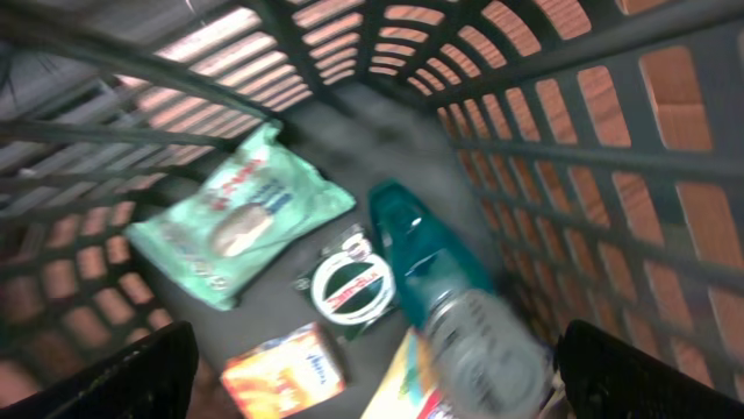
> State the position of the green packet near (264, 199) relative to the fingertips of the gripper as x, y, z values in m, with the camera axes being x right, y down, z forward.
[-0.069, -0.040, 0.143]
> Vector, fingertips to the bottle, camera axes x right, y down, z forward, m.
[0.036, 0.012, 0.016]
